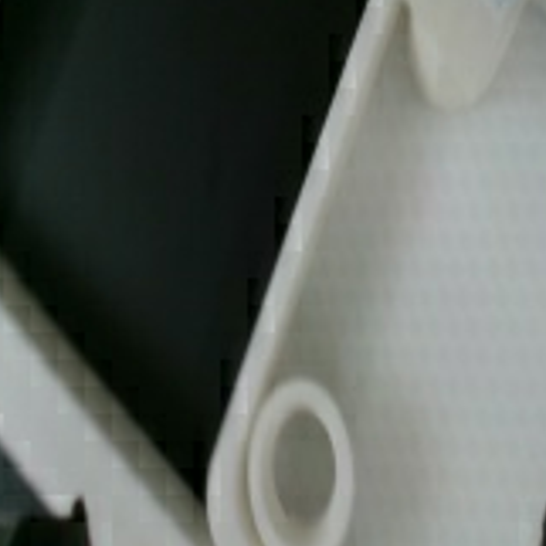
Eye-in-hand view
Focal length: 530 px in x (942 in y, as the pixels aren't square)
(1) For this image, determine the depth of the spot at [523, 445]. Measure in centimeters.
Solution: 18.6 centimeters.
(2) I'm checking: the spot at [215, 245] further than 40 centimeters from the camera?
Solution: no
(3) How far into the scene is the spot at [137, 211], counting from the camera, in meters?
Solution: Estimated at 0.215 meters.
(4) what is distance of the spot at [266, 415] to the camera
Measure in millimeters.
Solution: About 172 millimeters.
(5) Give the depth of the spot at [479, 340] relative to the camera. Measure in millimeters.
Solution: Roughly 190 millimeters from the viewpoint.
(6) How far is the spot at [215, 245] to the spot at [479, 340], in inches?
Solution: Estimated: 3.9 inches.
